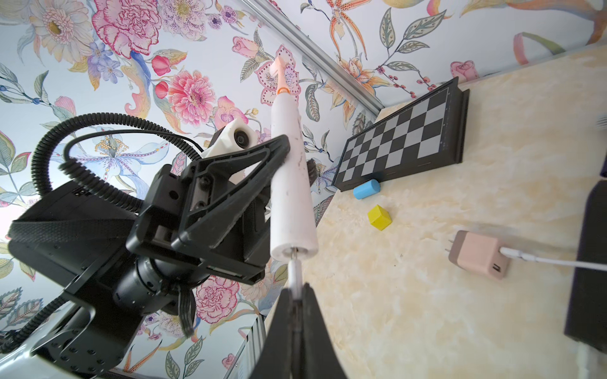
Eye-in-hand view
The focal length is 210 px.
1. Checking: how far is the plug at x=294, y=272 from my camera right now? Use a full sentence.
From the lens, the plug at x=294, y=272 is about 0.091m away.
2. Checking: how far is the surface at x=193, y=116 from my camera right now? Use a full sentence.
From the lens, the surface at x=193, y=116 is about 0.585m away.
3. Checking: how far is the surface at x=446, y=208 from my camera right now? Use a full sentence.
From the lens, the surface at x=446, y=208 is about 0.324m away.
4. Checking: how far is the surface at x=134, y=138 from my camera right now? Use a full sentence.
From the lens, the surface at x=134, y=138 is about 0.557m away.
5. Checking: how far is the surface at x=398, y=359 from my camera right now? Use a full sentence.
From the lens, the surface at x=398, y=359 is about 0.280m away.
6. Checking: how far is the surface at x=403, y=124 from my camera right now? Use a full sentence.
From the lens, the surface at x=403, y=124 is about 0.455m away.
